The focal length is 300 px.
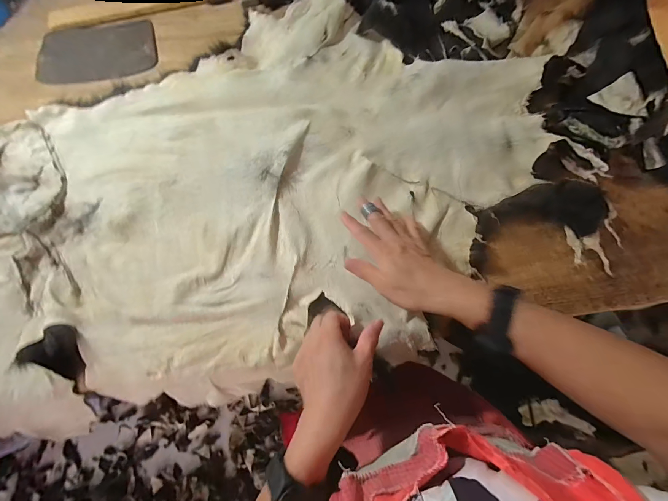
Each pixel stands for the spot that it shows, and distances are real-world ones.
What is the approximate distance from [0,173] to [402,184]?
0.628m

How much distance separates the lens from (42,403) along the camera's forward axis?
391 mm

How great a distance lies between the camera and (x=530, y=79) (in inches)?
18.68

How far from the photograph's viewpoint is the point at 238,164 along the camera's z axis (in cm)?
47.8

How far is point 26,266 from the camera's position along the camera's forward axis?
43.1 centimetres

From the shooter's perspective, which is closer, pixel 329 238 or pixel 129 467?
pixel 329 238

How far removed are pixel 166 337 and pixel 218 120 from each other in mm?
349

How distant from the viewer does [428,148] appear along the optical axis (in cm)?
47.4

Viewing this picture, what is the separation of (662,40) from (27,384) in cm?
98.7

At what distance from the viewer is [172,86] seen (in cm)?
52.5

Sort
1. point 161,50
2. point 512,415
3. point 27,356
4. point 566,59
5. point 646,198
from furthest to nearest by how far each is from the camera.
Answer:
point 512,415, point 161,50, point 566,59, point 646,198, point 27,356

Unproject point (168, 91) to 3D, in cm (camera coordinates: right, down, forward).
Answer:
(-28.8, -27.6, 52.0)

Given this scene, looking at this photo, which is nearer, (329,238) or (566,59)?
(329,238)

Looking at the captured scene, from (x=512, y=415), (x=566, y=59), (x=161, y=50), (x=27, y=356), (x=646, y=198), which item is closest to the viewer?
(x=27, y=356)

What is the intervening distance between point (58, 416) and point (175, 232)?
30.7 centimetres

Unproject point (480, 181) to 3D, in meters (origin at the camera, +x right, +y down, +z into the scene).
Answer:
(0.222, -0.105, 0.454)

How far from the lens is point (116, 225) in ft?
1.481

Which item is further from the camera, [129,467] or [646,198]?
[129,467]

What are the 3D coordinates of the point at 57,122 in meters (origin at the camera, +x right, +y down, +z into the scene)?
(-0.468, -0.216, 0.507)

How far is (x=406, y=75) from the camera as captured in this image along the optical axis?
0.507 m

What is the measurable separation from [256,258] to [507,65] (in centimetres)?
49.5

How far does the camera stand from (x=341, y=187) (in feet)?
1.493

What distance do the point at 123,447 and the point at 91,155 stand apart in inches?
52.37
